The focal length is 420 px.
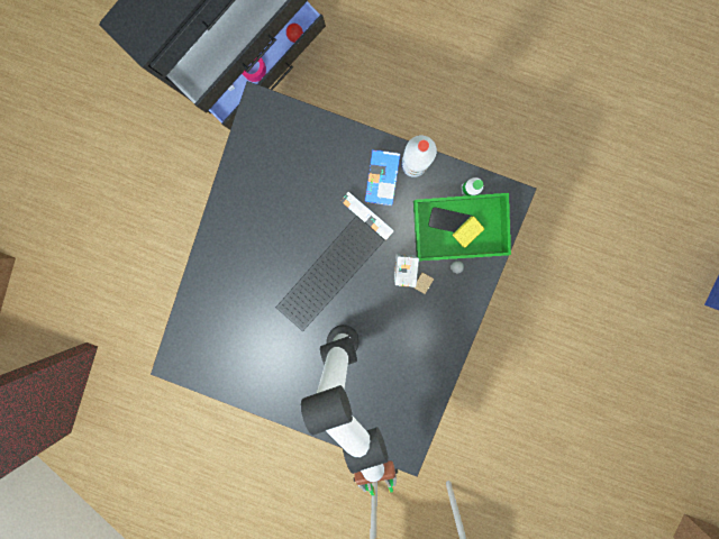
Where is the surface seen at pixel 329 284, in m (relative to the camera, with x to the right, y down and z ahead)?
(-0.104, 0.053, 1.470)

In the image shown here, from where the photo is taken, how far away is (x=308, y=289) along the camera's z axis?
147.6 centimetres

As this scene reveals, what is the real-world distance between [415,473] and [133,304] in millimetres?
1614

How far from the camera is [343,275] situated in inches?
57.78

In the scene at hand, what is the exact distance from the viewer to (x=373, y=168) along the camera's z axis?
1371 millimetres

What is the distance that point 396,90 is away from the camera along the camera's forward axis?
2012 millimetres

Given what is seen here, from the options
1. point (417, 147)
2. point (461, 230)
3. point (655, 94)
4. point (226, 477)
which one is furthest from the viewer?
point (226, 477)

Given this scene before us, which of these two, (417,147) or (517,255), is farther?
(517,255)

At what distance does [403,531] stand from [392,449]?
1.005 meters

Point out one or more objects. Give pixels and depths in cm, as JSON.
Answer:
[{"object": "box", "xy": [406, 270], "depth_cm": 130.4}, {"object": "bottle", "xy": [418, 155], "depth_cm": 116.2}, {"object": "keyboard", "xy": [329, 273], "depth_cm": 146.9}]

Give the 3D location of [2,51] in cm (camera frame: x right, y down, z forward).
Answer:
(-176.6, -108.2, 209.2)

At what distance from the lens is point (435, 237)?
4.756 feet

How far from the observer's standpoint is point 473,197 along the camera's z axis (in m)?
1.360

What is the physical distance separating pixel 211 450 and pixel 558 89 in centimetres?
249.9

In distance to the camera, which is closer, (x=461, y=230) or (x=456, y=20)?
(x=461, y=230)

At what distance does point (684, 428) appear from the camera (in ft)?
6.864

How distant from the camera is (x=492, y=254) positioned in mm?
1374

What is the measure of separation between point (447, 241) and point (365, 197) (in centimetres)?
32.1
